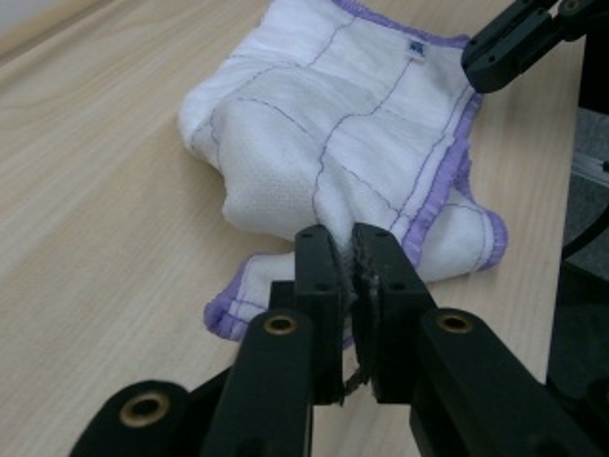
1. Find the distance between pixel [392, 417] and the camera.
14 cm
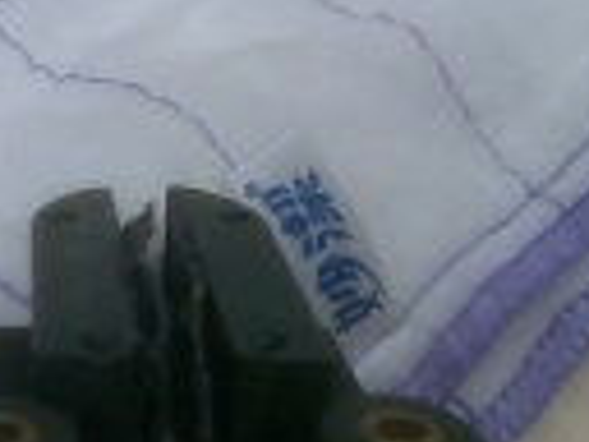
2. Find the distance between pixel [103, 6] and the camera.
15 cm
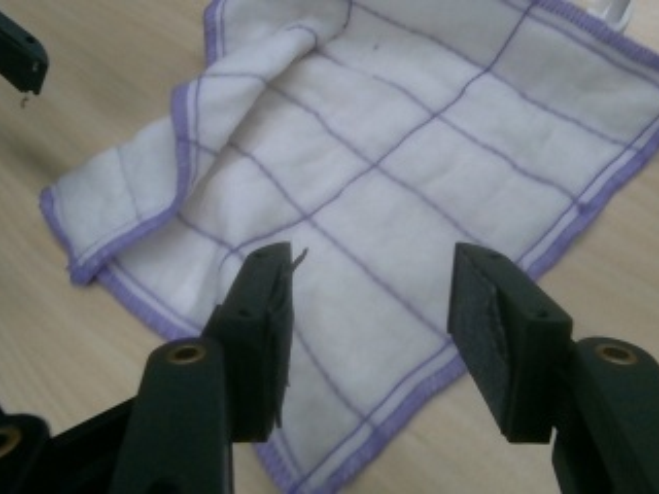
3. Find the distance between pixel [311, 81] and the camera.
25 cm
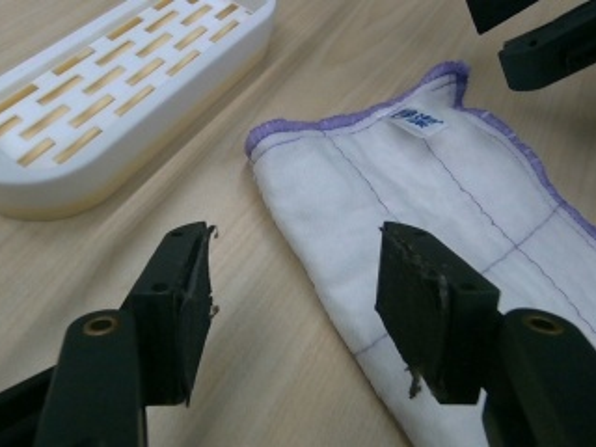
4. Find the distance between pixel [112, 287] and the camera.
14 cm
